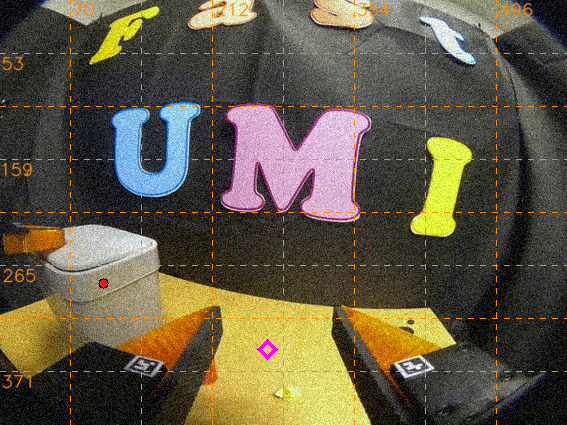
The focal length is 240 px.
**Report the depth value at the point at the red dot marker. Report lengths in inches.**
About 9 inches.

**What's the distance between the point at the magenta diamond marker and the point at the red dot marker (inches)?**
~16 inches

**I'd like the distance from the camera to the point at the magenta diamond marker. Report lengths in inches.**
Approximately 18 inches.

